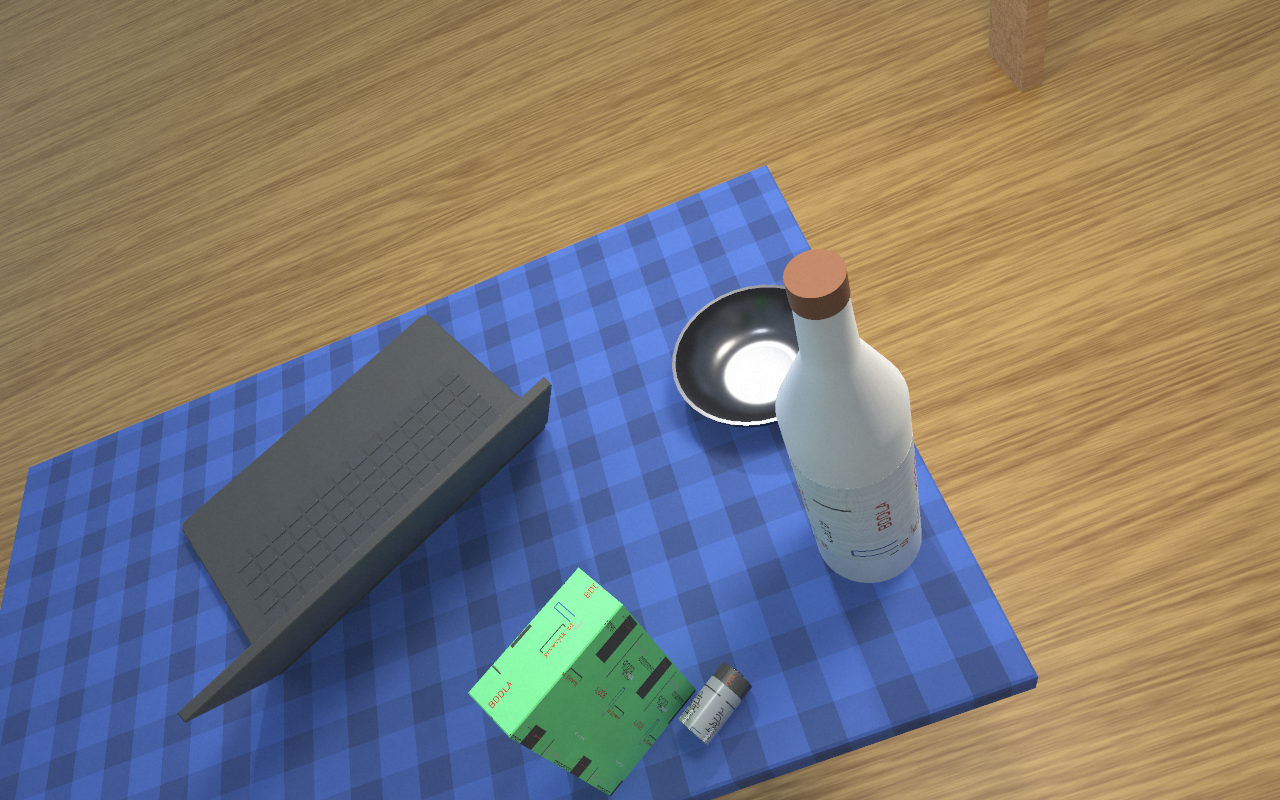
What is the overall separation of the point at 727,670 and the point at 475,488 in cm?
27.8

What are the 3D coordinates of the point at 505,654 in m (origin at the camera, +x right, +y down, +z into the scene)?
(-0.076, 0.143, 0.508)

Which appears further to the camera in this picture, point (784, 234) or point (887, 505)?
point (784, 234)

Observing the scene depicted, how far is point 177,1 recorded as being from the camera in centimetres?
320.3

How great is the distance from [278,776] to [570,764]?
29.1 cm

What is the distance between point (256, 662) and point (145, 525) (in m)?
0.39

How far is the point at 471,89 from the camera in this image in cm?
237.5

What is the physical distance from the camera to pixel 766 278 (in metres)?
0.83

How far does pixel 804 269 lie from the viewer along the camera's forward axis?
43.2 centimetres

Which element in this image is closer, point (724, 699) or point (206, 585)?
point (724, 699)

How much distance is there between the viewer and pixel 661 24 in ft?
7.50

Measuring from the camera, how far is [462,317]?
91.6cm

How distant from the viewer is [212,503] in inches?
33.91

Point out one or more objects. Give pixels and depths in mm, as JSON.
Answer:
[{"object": "box", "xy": [584, 686], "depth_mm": 516}, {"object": "battery", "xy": [715, 703], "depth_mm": 609}]

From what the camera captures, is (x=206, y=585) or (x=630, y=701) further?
(x=206, y=585)

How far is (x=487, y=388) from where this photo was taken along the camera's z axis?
839 millimetres

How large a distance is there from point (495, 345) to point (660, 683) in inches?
16.02

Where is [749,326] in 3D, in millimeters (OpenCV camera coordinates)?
(96, -65, 792)
